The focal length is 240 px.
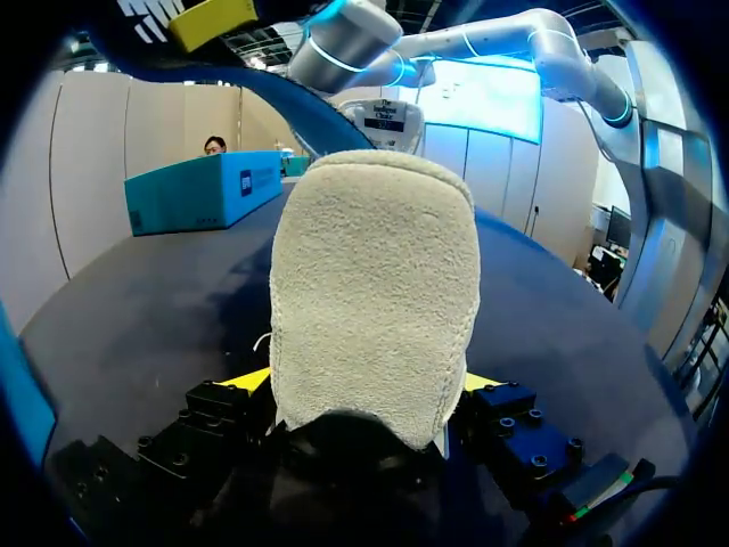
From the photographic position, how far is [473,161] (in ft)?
5.918

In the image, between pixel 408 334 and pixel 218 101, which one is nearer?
pixel 408 334

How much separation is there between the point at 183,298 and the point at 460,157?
223.9 cm

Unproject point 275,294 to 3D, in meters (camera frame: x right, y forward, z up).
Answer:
(-0.027, 0.072, -0.005)

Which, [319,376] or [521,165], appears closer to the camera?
[319,376]

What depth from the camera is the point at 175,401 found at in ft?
0.334

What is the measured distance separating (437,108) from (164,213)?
5.719 ft

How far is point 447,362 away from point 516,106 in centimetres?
184.1

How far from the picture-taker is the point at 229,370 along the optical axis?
13.4 cm

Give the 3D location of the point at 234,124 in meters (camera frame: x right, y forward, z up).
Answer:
(-1.471, 2.055, 1.772)

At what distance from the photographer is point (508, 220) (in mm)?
2008

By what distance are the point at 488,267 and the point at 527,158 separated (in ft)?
7.395

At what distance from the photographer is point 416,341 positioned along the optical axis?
2.54 inches

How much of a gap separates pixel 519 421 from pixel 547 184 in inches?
102.68

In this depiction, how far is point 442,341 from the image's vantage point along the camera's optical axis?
6.5 cm

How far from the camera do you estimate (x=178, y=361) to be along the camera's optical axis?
13.0cm

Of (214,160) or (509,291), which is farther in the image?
(214,160)

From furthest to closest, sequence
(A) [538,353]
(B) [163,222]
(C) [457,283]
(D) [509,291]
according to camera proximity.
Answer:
(B) [163,222] → (D) [509,291] → (A) [538,353] → (C) [457,283]

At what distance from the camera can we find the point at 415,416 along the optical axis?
0.208 feet

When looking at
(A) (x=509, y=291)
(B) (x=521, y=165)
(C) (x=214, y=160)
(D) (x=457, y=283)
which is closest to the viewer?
(D) (x=457, y=283)

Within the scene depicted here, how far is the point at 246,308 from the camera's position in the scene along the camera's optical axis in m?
0.195

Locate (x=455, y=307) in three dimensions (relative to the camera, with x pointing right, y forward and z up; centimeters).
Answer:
(2.6, 6.4, -0.8)

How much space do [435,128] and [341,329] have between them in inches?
89.38
